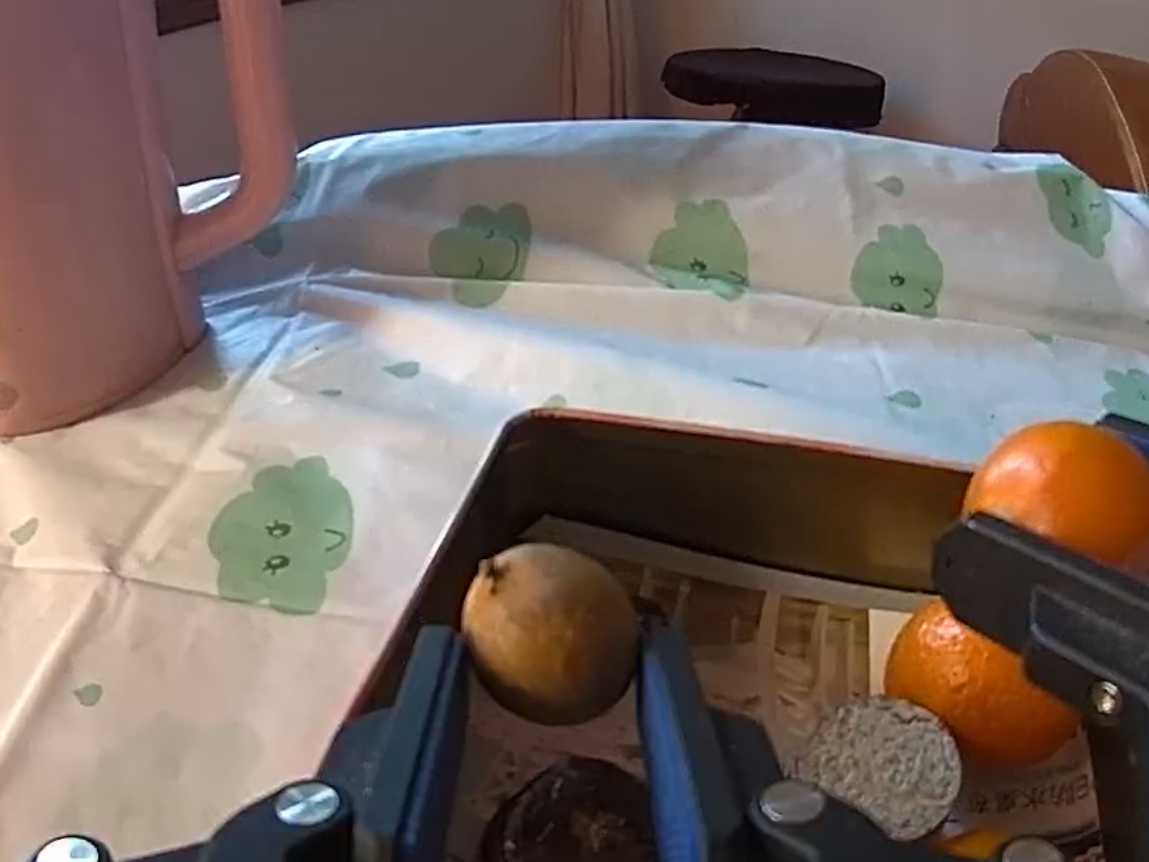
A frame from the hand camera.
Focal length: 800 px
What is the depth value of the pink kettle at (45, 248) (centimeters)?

About 25.0 centimeters from the camera.

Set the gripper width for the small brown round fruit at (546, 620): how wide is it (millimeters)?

I'd say 25 millimeters.

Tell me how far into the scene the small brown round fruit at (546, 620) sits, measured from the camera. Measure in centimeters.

I'd estimate 11.0 centimeters.

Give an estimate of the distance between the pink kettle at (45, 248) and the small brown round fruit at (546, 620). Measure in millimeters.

Looks like 255 millimeters.

